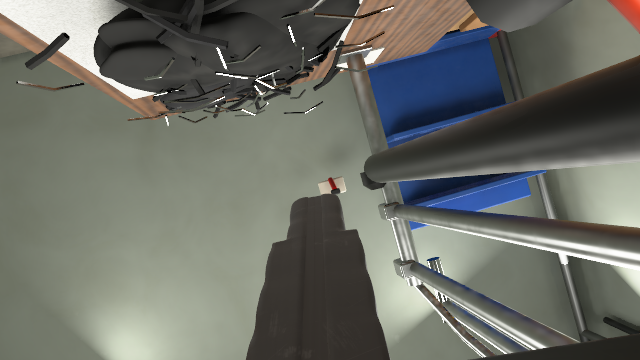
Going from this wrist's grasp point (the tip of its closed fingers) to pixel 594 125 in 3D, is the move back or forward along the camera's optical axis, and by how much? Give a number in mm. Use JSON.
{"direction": "forward", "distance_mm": 185}

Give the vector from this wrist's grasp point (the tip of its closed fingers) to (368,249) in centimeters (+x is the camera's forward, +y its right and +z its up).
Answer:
(237.3, 27.5, -37.5)

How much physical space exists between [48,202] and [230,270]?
1023 mm

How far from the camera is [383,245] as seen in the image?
2590 mm

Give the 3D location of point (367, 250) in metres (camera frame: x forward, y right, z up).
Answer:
(2.580, 0.269, -0.399)

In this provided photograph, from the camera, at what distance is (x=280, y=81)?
840mm

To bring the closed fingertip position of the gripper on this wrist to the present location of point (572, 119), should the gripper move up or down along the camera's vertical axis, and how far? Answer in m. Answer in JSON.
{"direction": "up", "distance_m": 0.074}

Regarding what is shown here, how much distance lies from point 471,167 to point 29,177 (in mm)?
2472

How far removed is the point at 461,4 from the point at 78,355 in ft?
8.115

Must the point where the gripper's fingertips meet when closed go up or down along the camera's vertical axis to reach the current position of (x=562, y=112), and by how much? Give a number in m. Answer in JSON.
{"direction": "up", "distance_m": 0.082}

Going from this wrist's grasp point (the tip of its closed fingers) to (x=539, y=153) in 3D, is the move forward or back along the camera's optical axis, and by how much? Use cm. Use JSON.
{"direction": "forward", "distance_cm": 28.2}

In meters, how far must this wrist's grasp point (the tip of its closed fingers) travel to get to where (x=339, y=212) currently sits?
0.027

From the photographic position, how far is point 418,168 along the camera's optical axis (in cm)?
88.9

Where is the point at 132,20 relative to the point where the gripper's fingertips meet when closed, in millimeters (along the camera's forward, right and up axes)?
(323, -218, 204)

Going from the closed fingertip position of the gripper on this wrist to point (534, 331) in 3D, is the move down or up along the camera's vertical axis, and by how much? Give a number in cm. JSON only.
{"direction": "down", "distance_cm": 21.8}

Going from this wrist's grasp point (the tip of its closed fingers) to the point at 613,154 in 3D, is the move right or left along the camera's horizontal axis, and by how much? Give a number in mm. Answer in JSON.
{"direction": "right", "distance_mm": 256}

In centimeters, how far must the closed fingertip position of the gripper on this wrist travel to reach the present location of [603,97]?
30.5

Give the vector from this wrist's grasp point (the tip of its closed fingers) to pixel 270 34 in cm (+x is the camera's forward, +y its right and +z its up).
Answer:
(35.5, -6.1, 19.8)

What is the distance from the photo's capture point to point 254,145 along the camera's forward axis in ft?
8.305

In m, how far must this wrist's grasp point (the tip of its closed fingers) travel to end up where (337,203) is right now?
0.021
